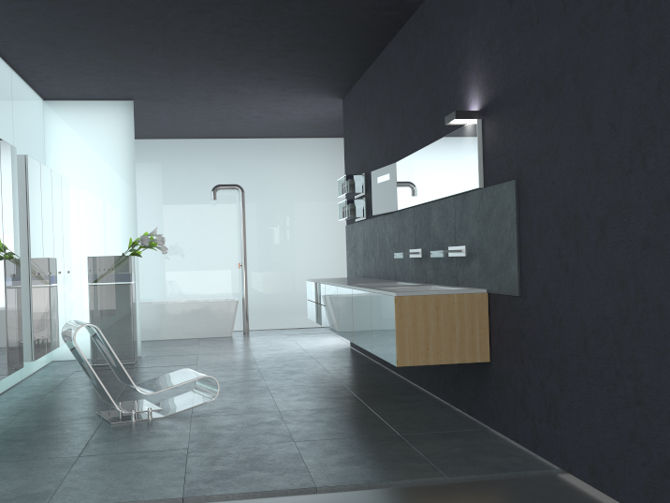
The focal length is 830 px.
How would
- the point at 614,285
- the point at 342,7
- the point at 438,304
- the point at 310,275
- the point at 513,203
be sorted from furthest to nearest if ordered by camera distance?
the point at 310,275 → the point at 342,7 → the point at 438,304 → the point at 513,203 → the point at 614,285

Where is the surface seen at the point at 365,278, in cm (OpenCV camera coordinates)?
(40, 35, 1081)

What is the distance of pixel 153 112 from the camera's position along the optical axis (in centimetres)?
1338

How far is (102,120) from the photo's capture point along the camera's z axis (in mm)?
12190

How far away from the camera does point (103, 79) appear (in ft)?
35.7

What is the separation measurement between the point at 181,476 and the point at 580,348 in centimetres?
261

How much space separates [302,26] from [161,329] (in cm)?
772

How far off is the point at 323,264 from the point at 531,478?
1165cm

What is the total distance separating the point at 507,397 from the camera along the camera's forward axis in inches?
237

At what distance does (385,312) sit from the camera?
6.54 metres

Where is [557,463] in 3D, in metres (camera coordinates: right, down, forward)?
(1.40, 1.33, 5.17)

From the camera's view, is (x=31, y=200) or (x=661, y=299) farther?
(x=31, y=200)

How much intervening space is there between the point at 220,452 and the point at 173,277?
10.5 metres

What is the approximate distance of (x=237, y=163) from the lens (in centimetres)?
1630

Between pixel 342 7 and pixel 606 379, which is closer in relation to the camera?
pixel 606 379

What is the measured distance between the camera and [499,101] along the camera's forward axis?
6018 millimetres

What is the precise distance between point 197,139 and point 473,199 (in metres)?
10.4

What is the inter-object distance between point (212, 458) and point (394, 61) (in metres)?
5.21

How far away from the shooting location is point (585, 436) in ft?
15.6

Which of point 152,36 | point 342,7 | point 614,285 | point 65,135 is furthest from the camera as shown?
point 65,135

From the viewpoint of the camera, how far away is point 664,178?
3873mm

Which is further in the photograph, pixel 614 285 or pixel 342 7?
pixel 342 7

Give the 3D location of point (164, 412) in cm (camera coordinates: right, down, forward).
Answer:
(-153, 144, 744)
